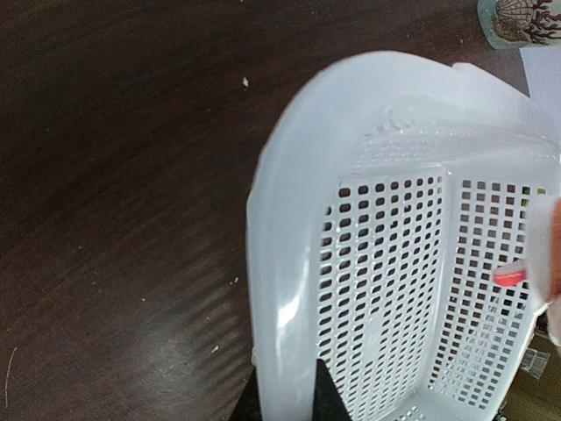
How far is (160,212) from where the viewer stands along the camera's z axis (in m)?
0.142

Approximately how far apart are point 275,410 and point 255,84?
154 mm

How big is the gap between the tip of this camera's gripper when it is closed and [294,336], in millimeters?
41

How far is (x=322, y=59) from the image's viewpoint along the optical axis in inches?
6.73

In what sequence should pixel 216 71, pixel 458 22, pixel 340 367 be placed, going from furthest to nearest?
1. pixel 458 22
2. pixel 340 367
3. pixel 216 71

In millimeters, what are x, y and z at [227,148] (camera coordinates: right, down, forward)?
(-33, -38, 153)

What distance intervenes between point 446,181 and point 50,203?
0.976ft

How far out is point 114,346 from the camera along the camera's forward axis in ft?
0.451

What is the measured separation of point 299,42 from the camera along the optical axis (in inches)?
6.36

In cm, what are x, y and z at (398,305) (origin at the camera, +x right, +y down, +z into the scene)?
(9.6, 7.5, 23.9)

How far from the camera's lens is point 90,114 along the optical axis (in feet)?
0.378

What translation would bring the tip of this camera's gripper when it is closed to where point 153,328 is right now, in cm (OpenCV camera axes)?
(-7.7, 0.9, 5.5)

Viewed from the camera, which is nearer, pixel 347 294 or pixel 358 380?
pixel 347 294

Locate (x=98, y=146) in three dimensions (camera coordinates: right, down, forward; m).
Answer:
(-0.092, -0.036, 0.120)

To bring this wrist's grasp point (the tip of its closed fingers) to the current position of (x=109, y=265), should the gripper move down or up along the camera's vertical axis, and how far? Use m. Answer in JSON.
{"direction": "up", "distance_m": 0.029}

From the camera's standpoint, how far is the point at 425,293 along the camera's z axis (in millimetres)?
260

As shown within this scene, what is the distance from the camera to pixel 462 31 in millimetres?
248

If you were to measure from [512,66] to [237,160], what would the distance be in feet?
1.531

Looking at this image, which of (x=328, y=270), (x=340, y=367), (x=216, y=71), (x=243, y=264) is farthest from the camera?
(x=340, y=367)

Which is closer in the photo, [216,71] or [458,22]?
[216,71]

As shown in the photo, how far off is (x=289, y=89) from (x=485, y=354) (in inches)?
12.05

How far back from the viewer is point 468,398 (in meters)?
0.248

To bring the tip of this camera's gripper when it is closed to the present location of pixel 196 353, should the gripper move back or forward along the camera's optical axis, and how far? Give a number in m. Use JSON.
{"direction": "forward", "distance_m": 0.070}

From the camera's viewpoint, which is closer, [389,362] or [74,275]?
[74,275]

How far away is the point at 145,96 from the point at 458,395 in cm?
39.5

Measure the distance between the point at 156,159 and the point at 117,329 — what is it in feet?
0.314

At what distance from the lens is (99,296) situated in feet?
0.429
